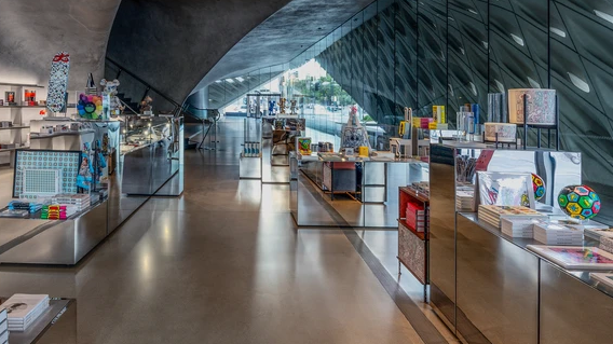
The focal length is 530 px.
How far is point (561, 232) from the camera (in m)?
2.557
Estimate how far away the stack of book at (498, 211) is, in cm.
290.4
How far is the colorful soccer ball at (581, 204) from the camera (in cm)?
277.1
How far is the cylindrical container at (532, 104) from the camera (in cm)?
318.8
